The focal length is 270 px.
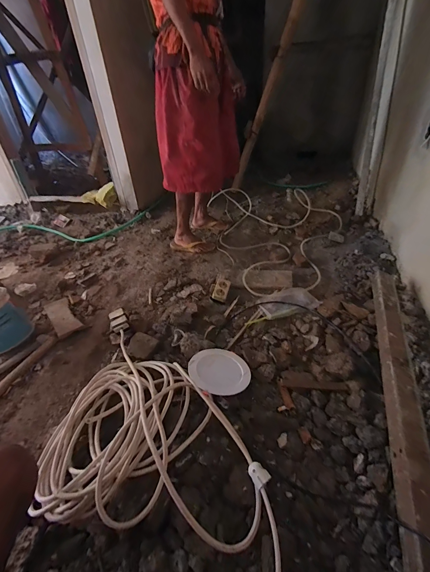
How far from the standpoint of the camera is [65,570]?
0.514m

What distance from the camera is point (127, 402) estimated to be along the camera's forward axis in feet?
2.378

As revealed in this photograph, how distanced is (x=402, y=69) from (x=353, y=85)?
82.6cm

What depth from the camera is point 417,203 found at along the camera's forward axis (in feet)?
3.438

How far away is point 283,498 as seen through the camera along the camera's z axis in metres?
0.573

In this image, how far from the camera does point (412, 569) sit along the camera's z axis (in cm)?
43.5

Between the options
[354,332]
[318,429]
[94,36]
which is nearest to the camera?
[318,429]

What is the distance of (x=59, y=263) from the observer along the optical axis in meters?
1.522

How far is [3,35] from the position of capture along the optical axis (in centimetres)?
186.8

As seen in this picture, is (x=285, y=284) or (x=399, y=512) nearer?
(x=399, y=512)

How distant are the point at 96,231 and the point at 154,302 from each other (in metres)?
0.975

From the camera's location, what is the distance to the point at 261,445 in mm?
665

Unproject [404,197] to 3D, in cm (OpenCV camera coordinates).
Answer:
(81.1, -37.9, 116.2)

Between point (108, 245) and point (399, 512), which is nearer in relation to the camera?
point (399, 512)

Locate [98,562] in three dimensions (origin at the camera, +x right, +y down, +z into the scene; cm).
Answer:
(-22.3, 53.0, 51.8)

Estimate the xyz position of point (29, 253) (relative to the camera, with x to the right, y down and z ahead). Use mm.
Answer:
(-1130, -198, 1648)

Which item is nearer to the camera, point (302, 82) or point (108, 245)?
point (108, 245)

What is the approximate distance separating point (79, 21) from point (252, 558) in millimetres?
2058

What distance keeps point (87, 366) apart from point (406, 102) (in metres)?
1.687

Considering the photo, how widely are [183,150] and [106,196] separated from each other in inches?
35.53

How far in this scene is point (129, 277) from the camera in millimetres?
1300

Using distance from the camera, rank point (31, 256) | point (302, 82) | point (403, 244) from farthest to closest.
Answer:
point (302, 82)
point (31, 256)
point (403, 244)

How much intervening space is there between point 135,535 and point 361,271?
1136 millimetres
